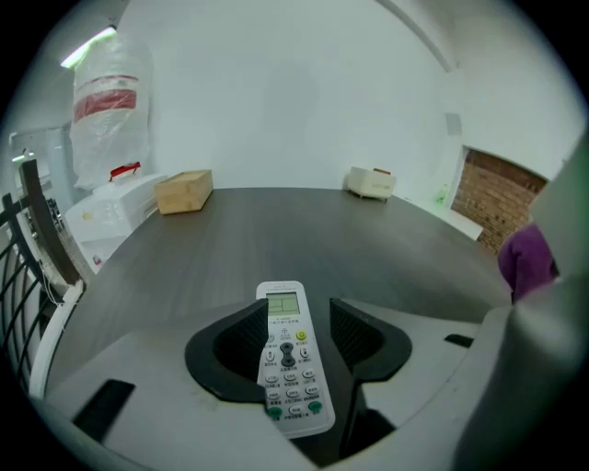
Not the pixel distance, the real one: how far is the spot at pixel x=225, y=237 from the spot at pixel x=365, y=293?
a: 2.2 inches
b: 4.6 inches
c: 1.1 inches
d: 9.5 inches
d

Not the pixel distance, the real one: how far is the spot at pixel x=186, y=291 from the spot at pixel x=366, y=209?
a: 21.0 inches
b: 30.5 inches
a

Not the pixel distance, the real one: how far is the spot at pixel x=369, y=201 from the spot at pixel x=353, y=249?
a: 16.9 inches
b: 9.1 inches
a

